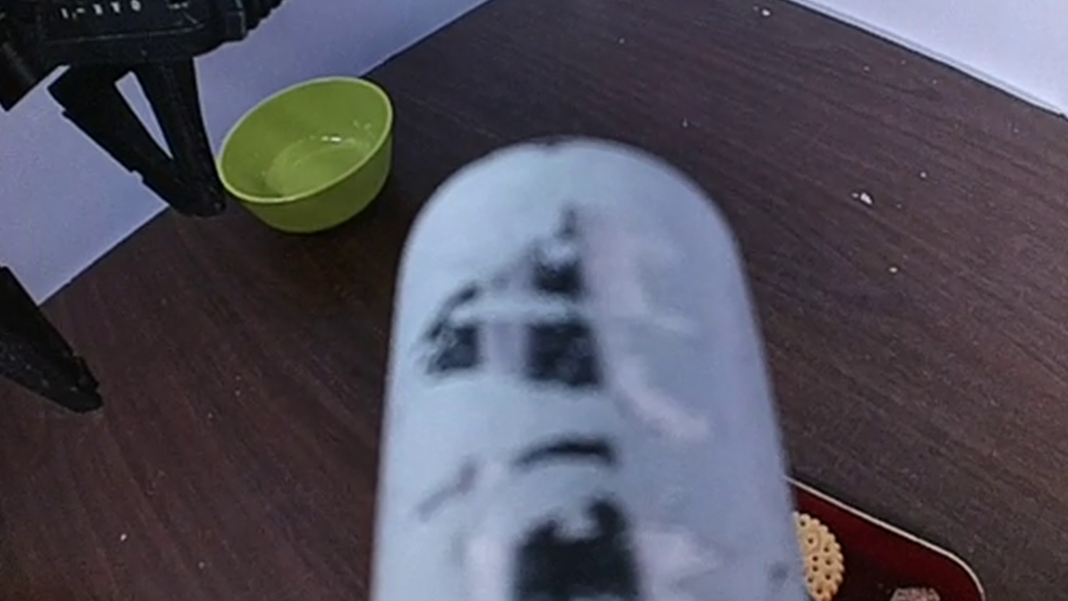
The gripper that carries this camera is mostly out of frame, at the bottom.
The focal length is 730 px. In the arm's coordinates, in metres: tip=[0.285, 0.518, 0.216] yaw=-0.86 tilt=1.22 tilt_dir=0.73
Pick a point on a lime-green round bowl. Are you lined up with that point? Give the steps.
Lime-green round bowl: at (303, 158)
Spot straight below the gripper: below the picture
Offset right in the picture ≈ -0.216 m
Offset up in the picture ≈ 0.316 m
Picture right, in the arm's axes = (cos(yaw), sin(yaw)) = (cos(-0.86), sin(-0.86)) = (0.652, -0.758)
Picture up, in the arm's axes = (-sin(yaw), cos(yaw)) = (0.758, 0.652)
Move = offset right × picture right + offset up × picture up = -0.216 × (0.652, -0.758) + 0.316 × (0.758, 0.652) = (0.099, 0.370) m
New position = tip + move = (0.285, 0.518) + (0.099, 0.370) = (0.384, 0.888) m
Distance to move = √(0.099² + 0.370²) = 0.383 m
Lined up (within 0.02 m)? 0.383 ≥ 0.02, so no
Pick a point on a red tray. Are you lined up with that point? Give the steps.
Red tray: at (885, 561)
Spot straight below the gripper: below the picture
Offset right in the picture ≈ 0.098 m
Offset up in the picture ≈ 0.059 m
Picture right, in the arm's axes = (cos(yaw), sin(yaw)) = (cos(-0.86), sin(-0.86)) = (0.652, -0.758)
Picture up, in the arm's axes = (-sin(yaw), cos(yaw)) = (0.758, 0.652)
Move = offset right × picture right + offset up × picture up = 0.098 × (0.652, -0.758) + 0.059 × (0.758, 0.652) = (0.109, -0.036) m
New position = tip + move = (0.285, 0.518) + (0.109, -0.036) = (0.394, 0.482) m
Distance to move = √(0.109² + (-0.036)²) = 0.115 m
Lined up (within 0.02 m)? 0.115 ≥ 0.02, so no
